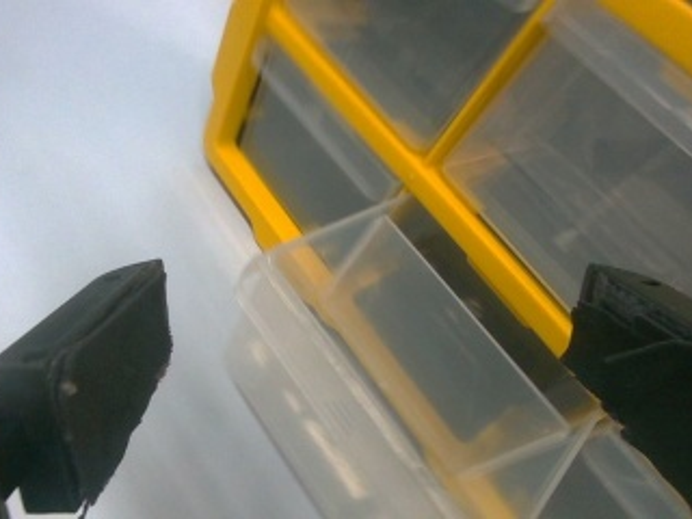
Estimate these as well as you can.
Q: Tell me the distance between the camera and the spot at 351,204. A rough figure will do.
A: Depth: 25 cm.
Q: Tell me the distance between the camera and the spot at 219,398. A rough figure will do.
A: Depth: 23 cm.
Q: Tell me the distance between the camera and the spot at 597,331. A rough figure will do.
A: Depth: 9 cm.
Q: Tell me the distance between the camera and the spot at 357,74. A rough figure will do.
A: Depth: 22 cm.
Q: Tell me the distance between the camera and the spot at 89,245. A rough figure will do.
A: Depth: 25 cm.
